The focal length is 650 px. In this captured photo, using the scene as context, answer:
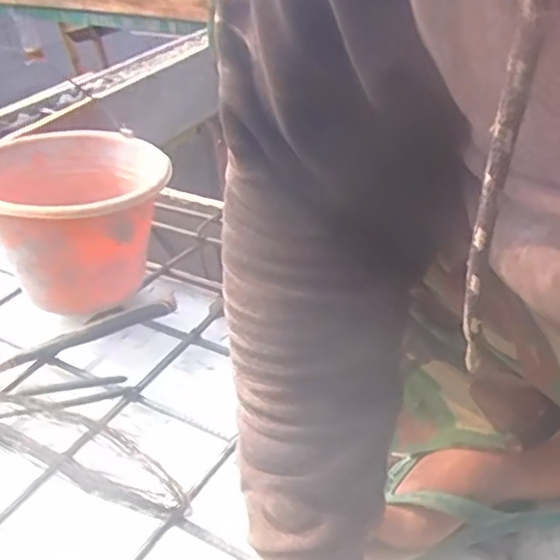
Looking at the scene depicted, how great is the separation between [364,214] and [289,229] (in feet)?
0.125

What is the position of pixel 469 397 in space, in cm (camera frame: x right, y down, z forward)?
(15.7, 9.7, 53.3)

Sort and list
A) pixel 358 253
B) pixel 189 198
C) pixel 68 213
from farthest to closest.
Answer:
1. pixel 189 198
2. pixel 68 213
3. pixel 358 253

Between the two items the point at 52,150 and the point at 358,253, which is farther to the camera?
the point at 52,150

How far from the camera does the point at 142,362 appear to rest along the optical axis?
0.844 meters

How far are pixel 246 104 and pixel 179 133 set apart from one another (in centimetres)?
159.0

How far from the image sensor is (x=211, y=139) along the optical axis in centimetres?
203.3

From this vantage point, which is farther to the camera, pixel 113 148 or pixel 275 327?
pixel 113 148

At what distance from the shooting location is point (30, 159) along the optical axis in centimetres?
88.8

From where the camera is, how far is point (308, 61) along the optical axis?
0.284 metres

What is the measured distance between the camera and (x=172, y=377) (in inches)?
34.05

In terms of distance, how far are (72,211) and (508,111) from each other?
23.79 inches

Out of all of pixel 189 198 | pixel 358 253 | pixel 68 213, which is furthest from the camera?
pixel 189 198

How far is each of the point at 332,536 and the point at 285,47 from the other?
24.9 cm

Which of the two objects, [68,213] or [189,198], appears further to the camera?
[189,198]

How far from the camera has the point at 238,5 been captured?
0.318 m

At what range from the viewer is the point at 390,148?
0.311 meters

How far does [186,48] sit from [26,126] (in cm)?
60.6

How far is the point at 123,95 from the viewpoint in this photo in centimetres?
161.3

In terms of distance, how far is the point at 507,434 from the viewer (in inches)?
20.56

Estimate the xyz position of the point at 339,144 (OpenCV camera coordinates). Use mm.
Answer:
(27, -62, 305)

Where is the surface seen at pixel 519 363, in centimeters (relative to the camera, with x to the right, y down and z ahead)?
(16.2, 5.7, 43.6)

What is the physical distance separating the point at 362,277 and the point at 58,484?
42.9cm
